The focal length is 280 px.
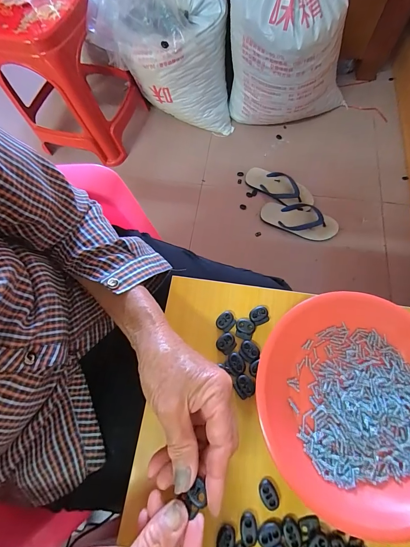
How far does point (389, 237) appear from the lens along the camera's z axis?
0.82 meters

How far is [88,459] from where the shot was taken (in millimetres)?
376

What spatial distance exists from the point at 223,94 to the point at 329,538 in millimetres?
1067

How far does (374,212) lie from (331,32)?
0.52 meters

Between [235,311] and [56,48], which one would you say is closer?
[235,311]

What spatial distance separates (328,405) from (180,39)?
856 mm

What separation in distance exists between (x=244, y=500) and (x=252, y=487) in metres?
0.01

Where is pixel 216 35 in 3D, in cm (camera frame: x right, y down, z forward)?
(3.4, -70.3, 72.1)

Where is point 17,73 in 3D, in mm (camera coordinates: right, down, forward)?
(-587, -633, 818)

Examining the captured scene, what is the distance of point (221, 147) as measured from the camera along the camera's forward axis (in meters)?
0.96

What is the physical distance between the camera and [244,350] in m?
0.33

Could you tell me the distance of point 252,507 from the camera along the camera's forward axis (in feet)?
0.99

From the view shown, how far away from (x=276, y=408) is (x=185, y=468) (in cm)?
10.3

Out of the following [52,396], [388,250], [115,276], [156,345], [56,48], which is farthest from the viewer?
[388,250]

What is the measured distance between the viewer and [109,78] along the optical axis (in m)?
1.00

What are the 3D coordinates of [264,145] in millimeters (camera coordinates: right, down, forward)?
(213, -467, 935)

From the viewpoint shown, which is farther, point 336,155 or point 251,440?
point 336,155

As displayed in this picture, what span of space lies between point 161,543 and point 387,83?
1.38 metres

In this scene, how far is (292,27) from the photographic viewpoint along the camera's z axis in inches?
22.76

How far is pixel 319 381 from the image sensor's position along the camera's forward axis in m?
0.32

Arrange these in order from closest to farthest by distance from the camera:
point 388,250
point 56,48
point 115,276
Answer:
point 115,276, point 56,48, point 388,250

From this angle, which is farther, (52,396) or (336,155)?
(336,155)

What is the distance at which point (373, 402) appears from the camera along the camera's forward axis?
0.30 meters
